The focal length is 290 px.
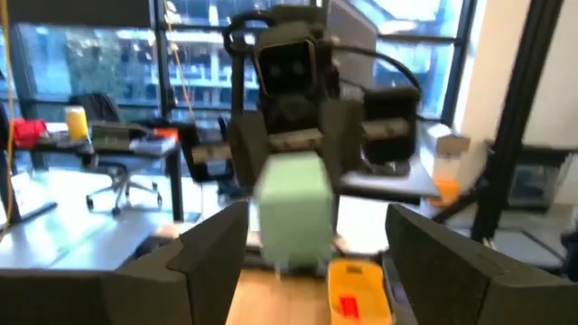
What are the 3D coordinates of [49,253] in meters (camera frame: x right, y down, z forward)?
(-1.750, 0.635, 2.081)

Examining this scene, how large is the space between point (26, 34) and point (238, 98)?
3695 mm

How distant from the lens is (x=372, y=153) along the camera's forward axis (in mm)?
255

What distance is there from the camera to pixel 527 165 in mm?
2954

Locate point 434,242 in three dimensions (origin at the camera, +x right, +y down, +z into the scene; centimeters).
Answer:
(3.7, 2.0, 7.4)

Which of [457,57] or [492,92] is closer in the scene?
[492,92]

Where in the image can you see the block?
(293, 212)

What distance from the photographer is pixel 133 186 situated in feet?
9.87

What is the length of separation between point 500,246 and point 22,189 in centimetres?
465.5

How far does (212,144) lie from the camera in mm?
251

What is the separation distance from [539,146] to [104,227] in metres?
4.16

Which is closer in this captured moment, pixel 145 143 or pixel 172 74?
pixel 145 143

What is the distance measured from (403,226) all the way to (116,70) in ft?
13.21

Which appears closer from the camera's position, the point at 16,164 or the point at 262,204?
the point at 262,204

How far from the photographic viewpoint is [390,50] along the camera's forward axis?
3.29 meters

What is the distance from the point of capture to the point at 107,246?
2198 millimetres

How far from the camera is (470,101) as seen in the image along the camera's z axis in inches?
114.67

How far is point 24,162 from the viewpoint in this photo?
131.82 inches
